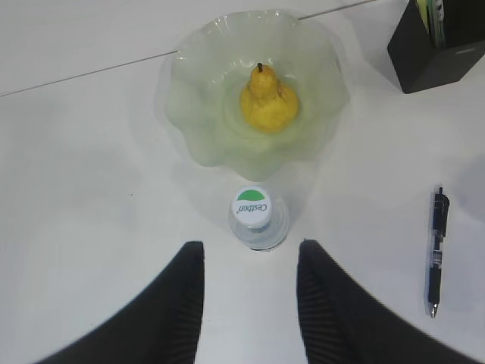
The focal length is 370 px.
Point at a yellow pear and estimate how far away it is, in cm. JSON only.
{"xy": [268, 102], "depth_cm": 43.0}
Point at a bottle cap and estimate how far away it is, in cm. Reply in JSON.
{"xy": [251, 202], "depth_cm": 29.1}
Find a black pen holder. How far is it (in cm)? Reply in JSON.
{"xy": [423, 66], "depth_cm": 42.1}
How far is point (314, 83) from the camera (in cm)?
47.9
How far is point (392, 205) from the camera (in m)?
0.452
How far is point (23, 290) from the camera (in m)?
0.474
